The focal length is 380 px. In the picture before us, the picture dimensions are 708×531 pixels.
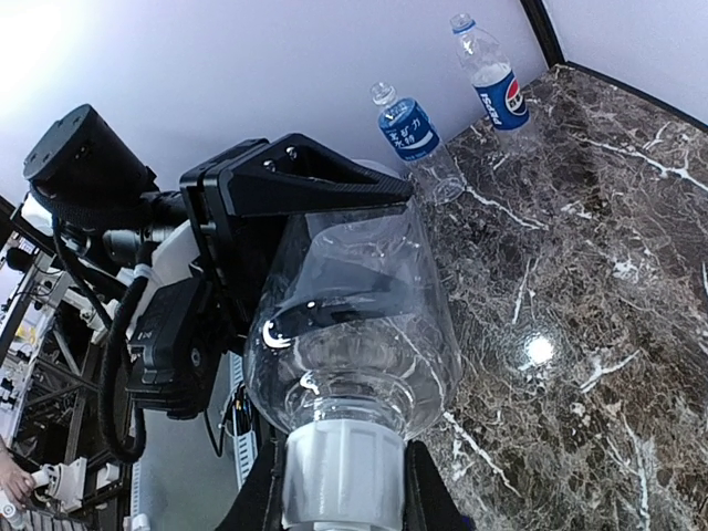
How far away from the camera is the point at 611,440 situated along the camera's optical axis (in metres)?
0.259

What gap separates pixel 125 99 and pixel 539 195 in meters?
0.653

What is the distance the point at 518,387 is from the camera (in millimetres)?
348

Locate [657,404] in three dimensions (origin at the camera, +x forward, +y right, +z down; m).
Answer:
(0.246, 0.285, 0.125)

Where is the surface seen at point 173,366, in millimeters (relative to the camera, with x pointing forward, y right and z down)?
(114, -57, 33)

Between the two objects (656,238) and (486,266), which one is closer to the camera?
(656,238)

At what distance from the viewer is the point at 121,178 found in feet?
0.608

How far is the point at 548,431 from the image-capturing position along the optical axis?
11.94 inches

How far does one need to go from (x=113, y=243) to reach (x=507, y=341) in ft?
1.257

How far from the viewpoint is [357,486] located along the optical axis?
2.81 inches

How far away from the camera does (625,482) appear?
229 mm

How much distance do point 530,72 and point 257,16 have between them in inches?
20.71

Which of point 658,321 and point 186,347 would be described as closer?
point 186,347

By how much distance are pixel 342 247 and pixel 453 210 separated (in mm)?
450

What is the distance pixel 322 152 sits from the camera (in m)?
0.181

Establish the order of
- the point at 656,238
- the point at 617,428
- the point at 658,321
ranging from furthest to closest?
the point at 656,238 > the point at 658,321 > the point at 617,428

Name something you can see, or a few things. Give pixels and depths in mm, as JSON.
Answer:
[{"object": "plain bottle", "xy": [376, 365], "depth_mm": 100}, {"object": "fitted white cap", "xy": [343, 470], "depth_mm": 74}]

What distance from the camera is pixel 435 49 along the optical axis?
576 millimetres
